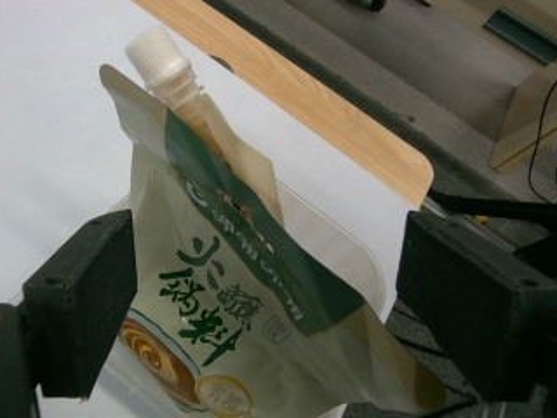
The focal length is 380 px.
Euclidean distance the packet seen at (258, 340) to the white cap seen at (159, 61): 0.114 meters
